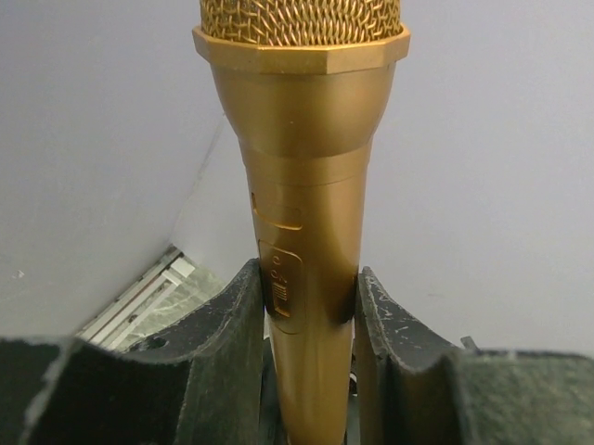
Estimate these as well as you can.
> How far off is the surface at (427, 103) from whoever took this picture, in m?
Depth: 0.352m.
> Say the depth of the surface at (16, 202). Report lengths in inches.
Looks like 9.7in.
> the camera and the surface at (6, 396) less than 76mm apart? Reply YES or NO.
YES
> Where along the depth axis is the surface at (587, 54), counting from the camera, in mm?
About 280mm.
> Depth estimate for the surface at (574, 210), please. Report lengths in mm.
Depth: 340mm.
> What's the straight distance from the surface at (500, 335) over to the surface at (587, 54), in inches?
About 12.2in, straight-line.
